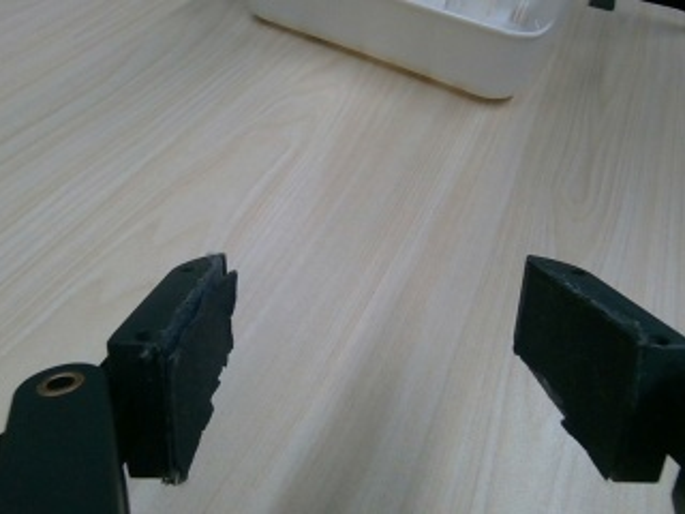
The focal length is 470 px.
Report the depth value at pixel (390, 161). around 10.5 inches
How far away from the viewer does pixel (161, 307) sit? around 3.1 inches
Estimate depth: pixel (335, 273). around 8.5 inches
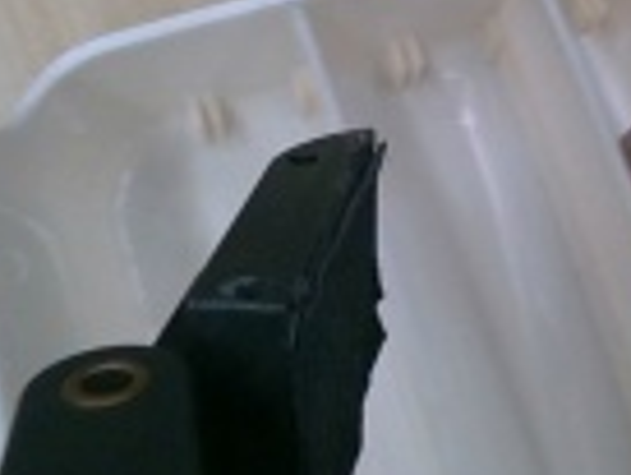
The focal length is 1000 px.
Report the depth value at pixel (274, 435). around 3.0 inches
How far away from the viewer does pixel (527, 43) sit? around 8.7 inches
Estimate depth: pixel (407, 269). around 9.7 inches
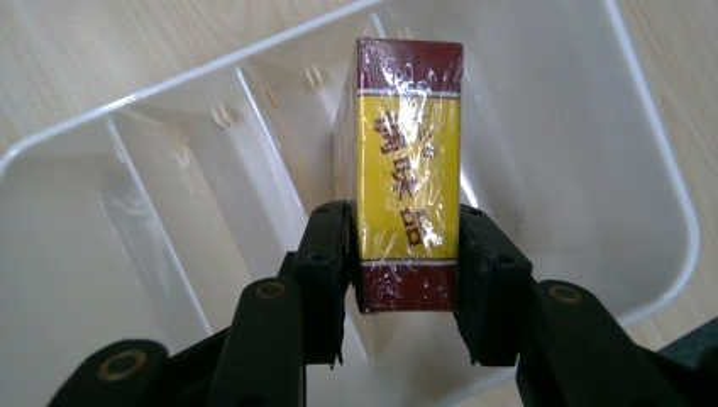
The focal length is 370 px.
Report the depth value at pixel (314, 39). around 6.7 inches
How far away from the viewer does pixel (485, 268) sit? around 2.9 inches
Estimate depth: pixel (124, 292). around 7.7 inches
